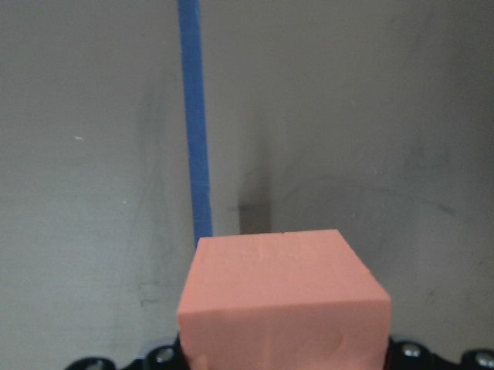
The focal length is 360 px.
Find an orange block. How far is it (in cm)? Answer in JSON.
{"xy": [289, 301], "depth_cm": 10.4}
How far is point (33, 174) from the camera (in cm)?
18.1
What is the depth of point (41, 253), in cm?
18.9
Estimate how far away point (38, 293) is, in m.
0.193
